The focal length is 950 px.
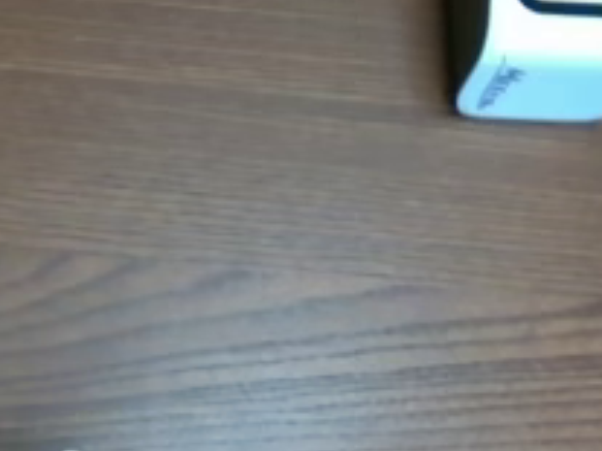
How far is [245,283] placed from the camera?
1.460ft

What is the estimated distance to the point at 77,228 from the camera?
0.43 metres

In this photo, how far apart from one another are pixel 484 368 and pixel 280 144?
0.476 ft

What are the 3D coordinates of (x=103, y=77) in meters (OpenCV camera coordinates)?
(-0.097, -0.072, 0.462)

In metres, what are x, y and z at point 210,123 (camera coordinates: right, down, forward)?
(-0.046, -0.049, 0.467)

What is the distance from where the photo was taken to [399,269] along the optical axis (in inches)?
18.31

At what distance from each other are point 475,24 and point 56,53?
0.653 feet

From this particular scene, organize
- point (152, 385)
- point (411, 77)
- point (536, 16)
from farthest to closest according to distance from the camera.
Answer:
point (411, 77), point (536, 16), point (152, 385)

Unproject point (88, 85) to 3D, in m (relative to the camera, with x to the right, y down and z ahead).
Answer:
(-0.104, -0.067, 0.459)

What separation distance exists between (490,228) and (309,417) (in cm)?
13.3

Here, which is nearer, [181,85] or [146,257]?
[146,257]

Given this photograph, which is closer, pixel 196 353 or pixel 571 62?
pixel 196 353

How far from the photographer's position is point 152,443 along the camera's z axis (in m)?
0.41

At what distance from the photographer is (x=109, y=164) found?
0.45m

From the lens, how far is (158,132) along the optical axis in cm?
45.9

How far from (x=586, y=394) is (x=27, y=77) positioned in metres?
0.31

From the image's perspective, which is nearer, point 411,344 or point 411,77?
point 411,344

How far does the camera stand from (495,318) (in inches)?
18.42

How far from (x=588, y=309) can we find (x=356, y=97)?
154 mm

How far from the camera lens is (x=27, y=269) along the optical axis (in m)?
0.42

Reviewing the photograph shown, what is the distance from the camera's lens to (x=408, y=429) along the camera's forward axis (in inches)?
17.35

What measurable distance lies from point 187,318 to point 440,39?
0.652 feet

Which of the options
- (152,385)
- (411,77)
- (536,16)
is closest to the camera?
(152,385)
